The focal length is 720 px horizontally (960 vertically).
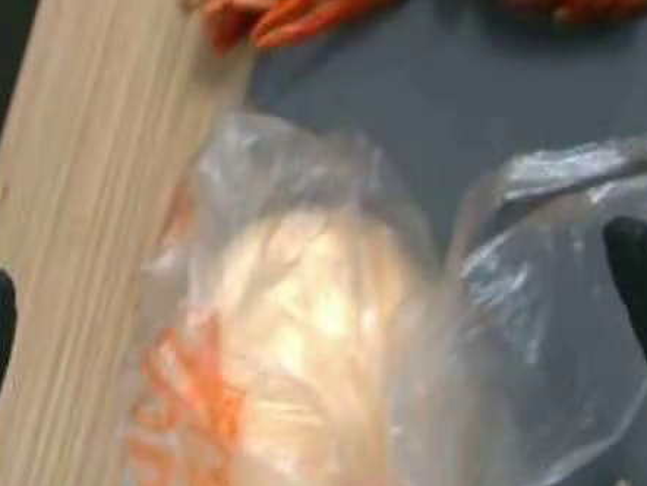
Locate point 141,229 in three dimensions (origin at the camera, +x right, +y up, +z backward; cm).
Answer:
(-6.9, 0.4, -26.2)

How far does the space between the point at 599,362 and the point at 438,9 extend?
0.087 metres

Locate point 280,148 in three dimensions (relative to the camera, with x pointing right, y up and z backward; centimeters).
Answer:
(-1.4, 2.3, -22.7)

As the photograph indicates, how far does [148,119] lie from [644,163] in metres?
0.173

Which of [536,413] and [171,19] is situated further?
[171,19]

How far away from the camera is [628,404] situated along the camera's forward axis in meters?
0.170

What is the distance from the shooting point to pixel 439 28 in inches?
8.34

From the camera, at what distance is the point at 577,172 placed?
18.4 centimetres

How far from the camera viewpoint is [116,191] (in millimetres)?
273

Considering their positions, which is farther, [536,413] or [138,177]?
[138,177]

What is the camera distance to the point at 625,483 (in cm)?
16.8

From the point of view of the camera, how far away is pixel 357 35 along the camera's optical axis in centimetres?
22.7

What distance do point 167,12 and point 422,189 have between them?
0.419 feet

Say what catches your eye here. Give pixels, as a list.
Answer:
- small clear food bag (305, 403)

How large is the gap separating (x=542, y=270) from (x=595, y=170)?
0.022 meters

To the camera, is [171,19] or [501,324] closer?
[501,324]

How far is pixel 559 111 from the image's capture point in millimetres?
190

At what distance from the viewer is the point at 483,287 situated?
0.191 m
